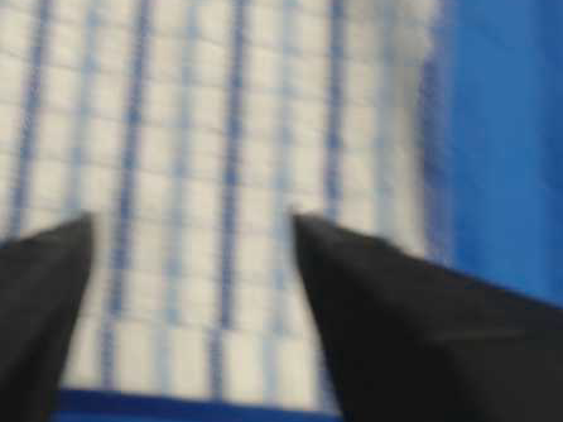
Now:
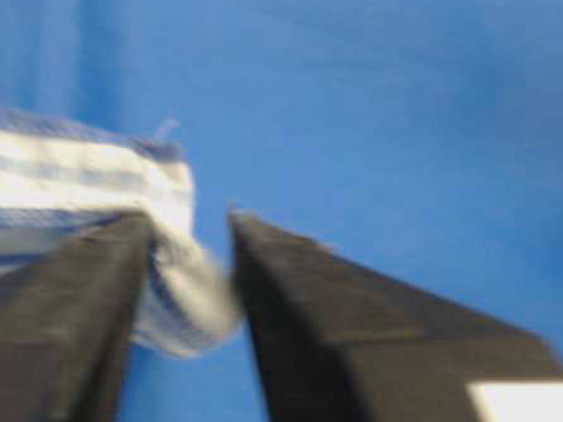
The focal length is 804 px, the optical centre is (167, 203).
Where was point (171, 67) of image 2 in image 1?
out of view
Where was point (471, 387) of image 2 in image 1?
on the gripper
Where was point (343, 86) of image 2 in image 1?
out of view
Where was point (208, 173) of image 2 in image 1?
out of view
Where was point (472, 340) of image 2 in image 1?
on the gripper
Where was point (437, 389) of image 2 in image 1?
on the gripper
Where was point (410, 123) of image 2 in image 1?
out of view
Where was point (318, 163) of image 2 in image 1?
out of view
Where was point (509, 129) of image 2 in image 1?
out of view
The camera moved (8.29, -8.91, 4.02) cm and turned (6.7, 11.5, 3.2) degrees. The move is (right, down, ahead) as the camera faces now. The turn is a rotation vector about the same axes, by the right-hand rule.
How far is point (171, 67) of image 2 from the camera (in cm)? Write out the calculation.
Match in image 1: out of view, so can't triangulate
Estimated depth: about 28.2 cm
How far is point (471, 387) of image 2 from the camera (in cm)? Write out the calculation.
Match in image 1: it moves with the camera, so can't triangulate
Estimated depth: about 7.5 cm
